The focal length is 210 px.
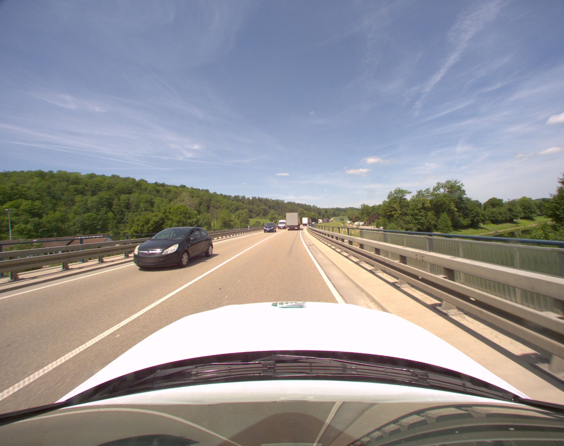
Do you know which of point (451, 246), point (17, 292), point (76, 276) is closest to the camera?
point (451, 246)

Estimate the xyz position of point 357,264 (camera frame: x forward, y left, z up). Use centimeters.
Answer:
(684, -233, -136)

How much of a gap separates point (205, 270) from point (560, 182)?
27.4m

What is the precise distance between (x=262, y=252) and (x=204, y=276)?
484cm

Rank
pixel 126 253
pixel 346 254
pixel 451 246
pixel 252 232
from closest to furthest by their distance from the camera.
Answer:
pixel 451 246
pixel 346 254
pixel 126 253
pixel 252 232

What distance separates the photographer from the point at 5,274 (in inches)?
252

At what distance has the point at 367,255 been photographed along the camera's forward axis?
5871 mm

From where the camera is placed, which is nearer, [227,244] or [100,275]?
[100,275]

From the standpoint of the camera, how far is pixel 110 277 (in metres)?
6.14

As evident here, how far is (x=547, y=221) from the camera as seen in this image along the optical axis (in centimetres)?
1782

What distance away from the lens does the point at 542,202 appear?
61.1 feet

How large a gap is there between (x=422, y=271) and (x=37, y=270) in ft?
36.6

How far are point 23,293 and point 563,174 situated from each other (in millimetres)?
31199

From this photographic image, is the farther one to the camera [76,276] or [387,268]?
[76,276]

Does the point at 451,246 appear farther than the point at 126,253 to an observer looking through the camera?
No

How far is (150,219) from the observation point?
67205 mm

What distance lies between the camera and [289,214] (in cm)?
4533

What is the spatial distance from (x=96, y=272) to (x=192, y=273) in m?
3.20

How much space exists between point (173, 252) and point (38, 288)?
3353 millimetres

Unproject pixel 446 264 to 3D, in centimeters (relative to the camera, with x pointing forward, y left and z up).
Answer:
(312, -237, -62)

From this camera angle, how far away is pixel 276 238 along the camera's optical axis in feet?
68.3

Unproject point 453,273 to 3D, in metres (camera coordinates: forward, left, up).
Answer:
(3.22, -2.56, -0.78)

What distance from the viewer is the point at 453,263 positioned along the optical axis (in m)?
3.01
